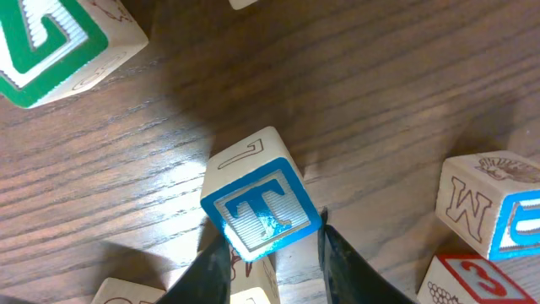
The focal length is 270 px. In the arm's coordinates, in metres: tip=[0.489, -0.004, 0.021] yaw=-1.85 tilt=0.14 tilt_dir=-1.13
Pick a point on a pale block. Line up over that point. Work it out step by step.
Pale block: at (488, 198)
Spot straight below the gripper: (266, 251)
Offset right in the picture ~ 0.080 m
Offset up in the picture ~ 0.016 m
Picture right, in the arm's axes = (cos(yaw), sin(yaw)) = (cos(-1.85), sin(-1.85)) = (-0.276, -0.961)
Picture up, in the arm's axes = (-sin(yaw), cos(yaw)) = (0.961, -0.276)
Move = offset right * picture right + offset up * picture up = 0.080 * (-0.276, -0.961) + 0.016 * (0.961, -0.276) = (-0.007, -0.081) m
Target = tip + move = (0.489, -0.004) + (-0.007, -0.081) = (0.482, -0.085) m
Length of the move = sqrt((-0.007)**2 + (-0.081)**2) = 0.081 m
Lined up before moving (within 0.02 m)? 0.081 >= 0.02, so no
